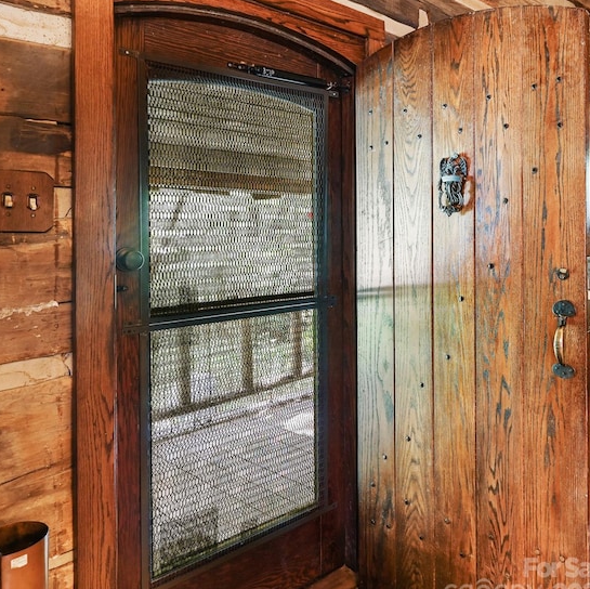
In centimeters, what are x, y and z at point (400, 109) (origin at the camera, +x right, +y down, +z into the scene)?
(37, -66, 179)

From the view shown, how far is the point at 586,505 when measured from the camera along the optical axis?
4.96 ft

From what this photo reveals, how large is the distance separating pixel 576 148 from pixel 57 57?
143 centimetres

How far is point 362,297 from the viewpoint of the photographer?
1.97m

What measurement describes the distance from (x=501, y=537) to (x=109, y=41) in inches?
73.3

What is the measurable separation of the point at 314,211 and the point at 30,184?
99cm

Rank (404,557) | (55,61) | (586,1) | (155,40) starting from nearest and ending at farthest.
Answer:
(55,61)
(155,40)
(404,557)
(586,1)

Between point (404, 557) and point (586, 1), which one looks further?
point (586, 1)

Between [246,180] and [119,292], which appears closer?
[119,292]

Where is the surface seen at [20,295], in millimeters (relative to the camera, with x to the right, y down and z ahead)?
(-655, 1, 1202)

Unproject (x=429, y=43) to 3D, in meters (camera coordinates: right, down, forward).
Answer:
(0.45, -0.85, 1.69)

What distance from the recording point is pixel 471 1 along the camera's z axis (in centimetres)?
234

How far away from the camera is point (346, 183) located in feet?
6.45

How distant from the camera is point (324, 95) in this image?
6.19 ft

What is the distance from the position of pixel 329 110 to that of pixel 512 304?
966 mm

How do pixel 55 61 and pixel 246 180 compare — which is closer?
pixel 55 61

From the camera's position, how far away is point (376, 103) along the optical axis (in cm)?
186

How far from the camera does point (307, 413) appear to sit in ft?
6.33

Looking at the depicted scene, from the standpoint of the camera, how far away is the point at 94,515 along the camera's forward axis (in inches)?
52.4

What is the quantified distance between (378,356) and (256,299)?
531mm

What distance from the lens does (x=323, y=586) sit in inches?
78.1

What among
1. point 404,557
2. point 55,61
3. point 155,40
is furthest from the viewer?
point 404,557

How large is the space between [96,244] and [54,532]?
729 millimetres
